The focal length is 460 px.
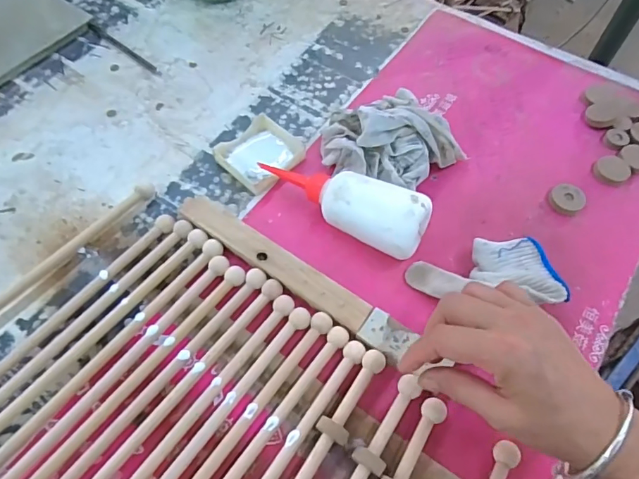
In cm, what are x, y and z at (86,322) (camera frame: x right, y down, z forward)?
(-20.3, 7.3, 41.5)

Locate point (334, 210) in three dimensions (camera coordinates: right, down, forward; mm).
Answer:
(14, -27, 427)

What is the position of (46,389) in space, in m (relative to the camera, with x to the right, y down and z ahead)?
(-0.222, 0.122, 0.388)

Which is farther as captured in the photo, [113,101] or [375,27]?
[375,27]

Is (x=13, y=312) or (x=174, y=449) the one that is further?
(x=13, y=312)

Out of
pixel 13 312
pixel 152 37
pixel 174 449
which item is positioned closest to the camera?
pixel 174 449

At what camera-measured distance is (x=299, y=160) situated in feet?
1.63

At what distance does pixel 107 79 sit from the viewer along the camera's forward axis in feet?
1.87

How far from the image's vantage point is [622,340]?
0.77 meters

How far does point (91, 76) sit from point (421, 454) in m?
0.56

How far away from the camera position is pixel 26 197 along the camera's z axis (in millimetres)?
488

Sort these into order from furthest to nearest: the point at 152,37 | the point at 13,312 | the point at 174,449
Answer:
the point at 152,37, the point at 13,312, the point at 174,449

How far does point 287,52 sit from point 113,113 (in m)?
0.22

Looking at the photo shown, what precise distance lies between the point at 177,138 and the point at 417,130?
0.874 feet

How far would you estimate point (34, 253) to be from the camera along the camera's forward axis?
45.1cm

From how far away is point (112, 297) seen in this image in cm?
42.5

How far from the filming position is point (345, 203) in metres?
0.42

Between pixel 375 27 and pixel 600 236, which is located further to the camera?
pixel 375 27

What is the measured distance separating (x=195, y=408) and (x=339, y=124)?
29.9 cm

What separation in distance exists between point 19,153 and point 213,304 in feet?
0.95

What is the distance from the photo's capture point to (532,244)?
0.41 meters

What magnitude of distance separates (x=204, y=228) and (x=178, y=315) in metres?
0.08

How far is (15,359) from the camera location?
40.0cm
